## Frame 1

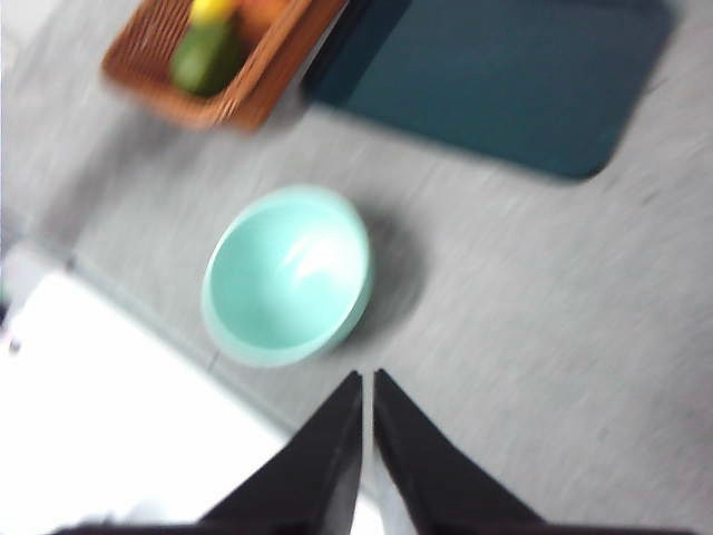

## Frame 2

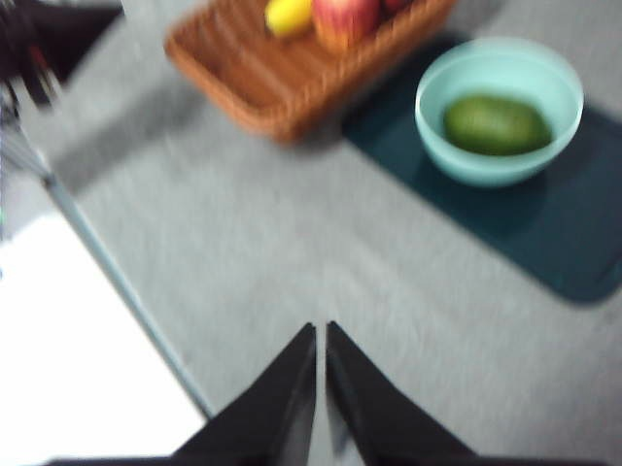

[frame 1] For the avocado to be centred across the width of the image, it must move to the right.
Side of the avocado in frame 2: right.
